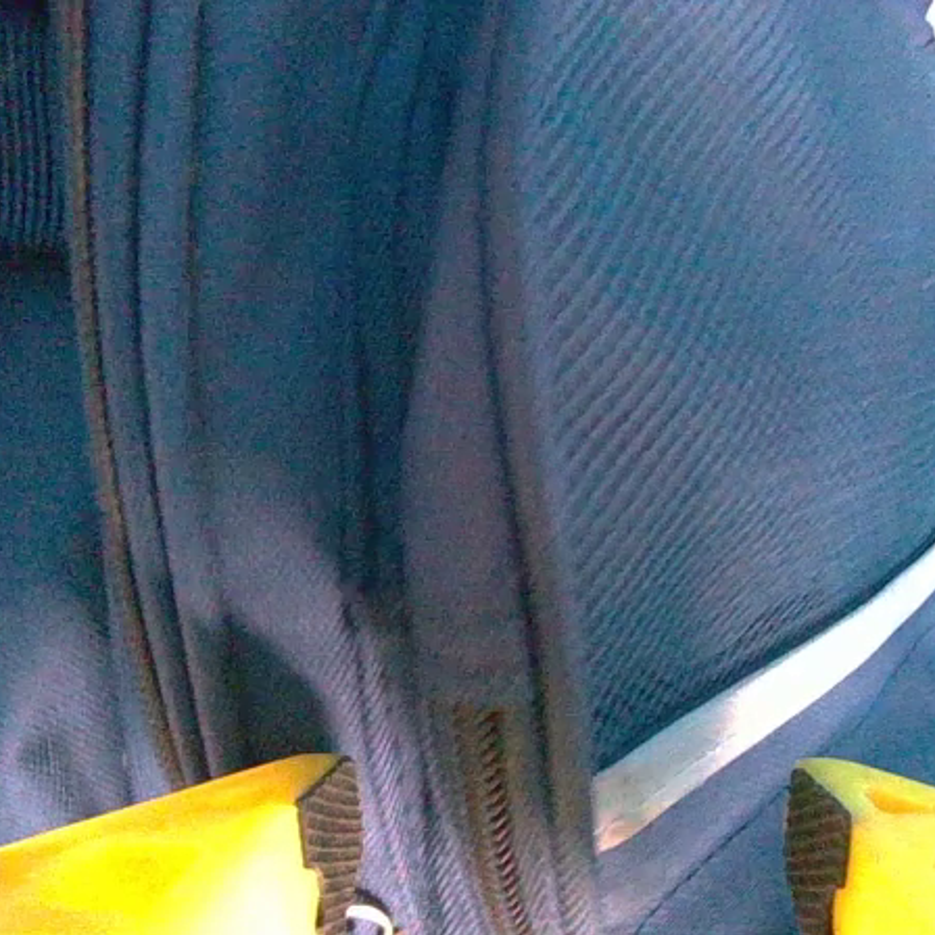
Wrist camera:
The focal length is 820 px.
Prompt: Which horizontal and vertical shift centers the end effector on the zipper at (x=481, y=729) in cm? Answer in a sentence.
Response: Shift it 0.9 cm to the left and 1.2 cm up.

